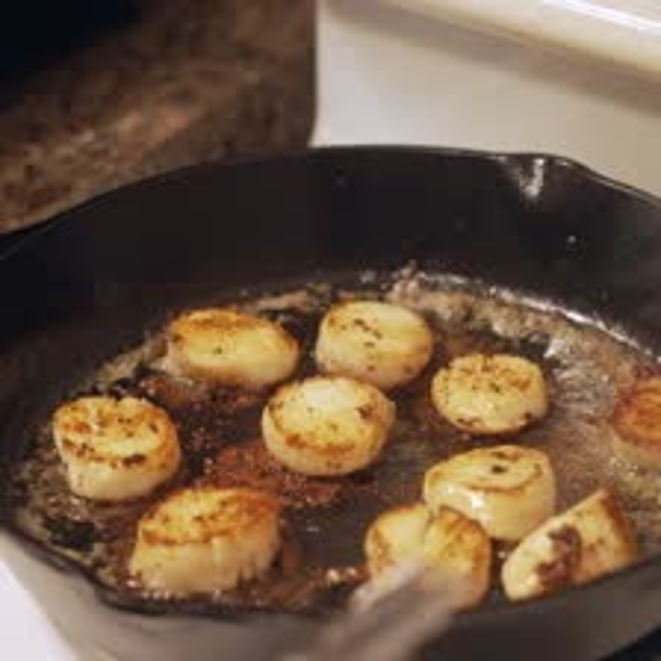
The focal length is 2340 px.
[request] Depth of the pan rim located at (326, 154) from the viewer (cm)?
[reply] 87 centimetres
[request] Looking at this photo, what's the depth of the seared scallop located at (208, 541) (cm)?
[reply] 71 centimetres
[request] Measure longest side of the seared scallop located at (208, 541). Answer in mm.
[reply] 48 millimetres
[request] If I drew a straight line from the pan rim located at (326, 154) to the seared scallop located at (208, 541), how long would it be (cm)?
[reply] 21 centimetres
